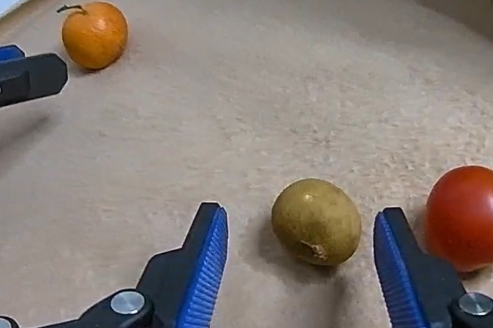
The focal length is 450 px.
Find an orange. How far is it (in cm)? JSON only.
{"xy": [94, 33], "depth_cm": 21.3}
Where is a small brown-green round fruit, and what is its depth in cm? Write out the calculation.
Pixel: (314, 215)
Opposite edges: (284, 190), (350, 256)
Apparent span = sqrt((350 - 284)^2 + (256 - 190)^2) = 93 px
Real span: about 2.9 cm
Depth = focal length * real span / apparent span = 450 * 2.9 / 93 = 14.0 cm
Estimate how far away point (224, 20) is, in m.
0.23
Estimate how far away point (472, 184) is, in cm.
12.5
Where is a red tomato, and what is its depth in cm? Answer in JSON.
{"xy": [472, 208], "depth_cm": 12.1}
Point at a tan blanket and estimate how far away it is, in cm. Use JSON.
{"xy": [293, 43], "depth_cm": 21.0}
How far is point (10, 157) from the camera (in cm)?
19.1
